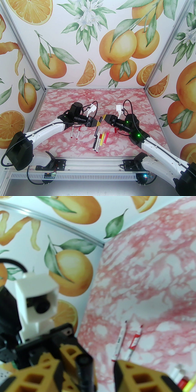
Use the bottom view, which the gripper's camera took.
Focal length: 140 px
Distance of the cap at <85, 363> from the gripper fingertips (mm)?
roughly 7 mm

